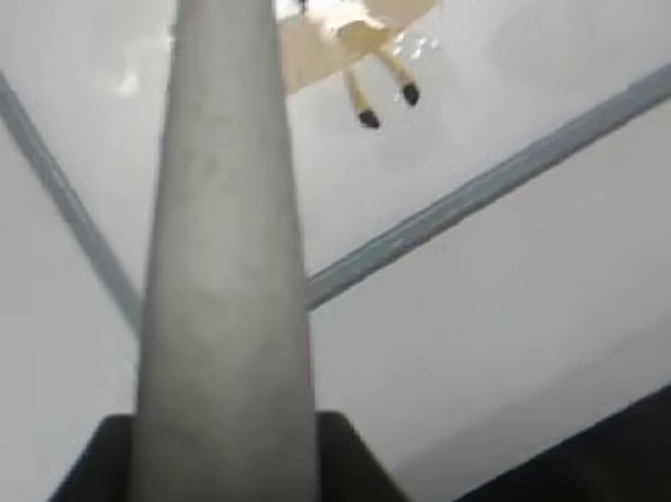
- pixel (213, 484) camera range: 92 mm.
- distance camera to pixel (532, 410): 346 mm.
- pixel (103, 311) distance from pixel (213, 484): 265 mm.
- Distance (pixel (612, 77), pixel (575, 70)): 12 mm.
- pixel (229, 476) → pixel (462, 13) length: 268 mm.
